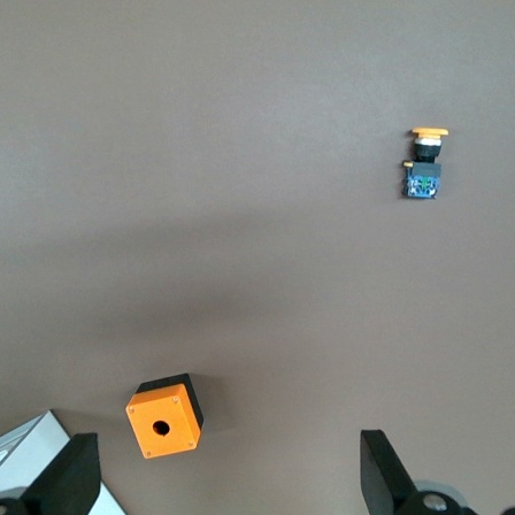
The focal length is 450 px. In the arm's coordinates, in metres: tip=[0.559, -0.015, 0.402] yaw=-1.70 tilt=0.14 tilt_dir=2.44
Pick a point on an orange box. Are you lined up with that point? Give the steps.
Orange box: pixel (162, 410)
Going straight down, the gripper lands at: (272, 249)
Offset right in the image ~ -0.136 m
Offset up in the image ~ -0.195 m
Image right, in the arm's axes = (cos(yaw), sin(yaw)) = (cos(-1.70), sin(-1.70)) = (-0.129, -0.992)
Image up, in the arm's axes = (-sin(yaw), cos(yaw)) = (0.992, -0.129)
Move = offset right * image right + offset up * image up = -0.136 * (-0.129, -0.992) + (-0.195) * (0.992, -0.129) = (-0.176, 0.160) m
Goal = tip + move = (0.559, -0.015) + (-0.176, 0.160) = (0.383, 0.145) m
Length of the move = sqrt((-0.176)**2 + 0.160**2) = 0.238 m
Lined up (within 0.02 m)? 0.238 >= 0.02, so no
